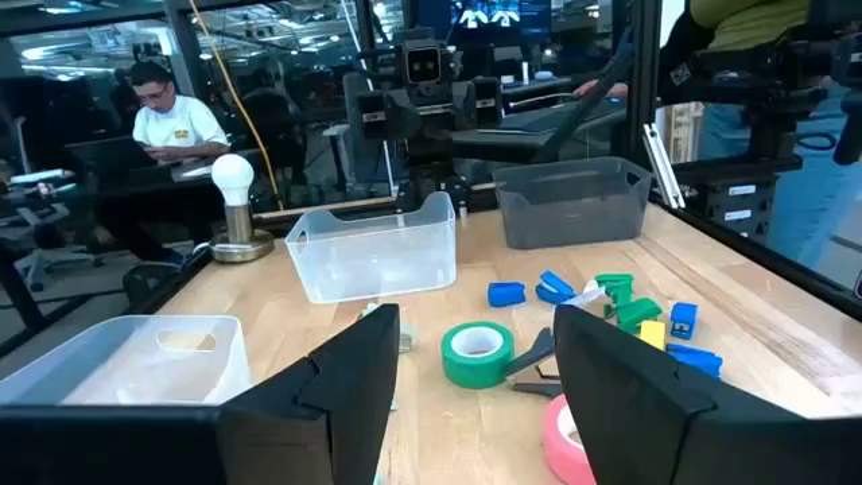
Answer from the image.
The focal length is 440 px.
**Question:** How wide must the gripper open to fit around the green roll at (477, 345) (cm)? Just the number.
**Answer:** 5.6

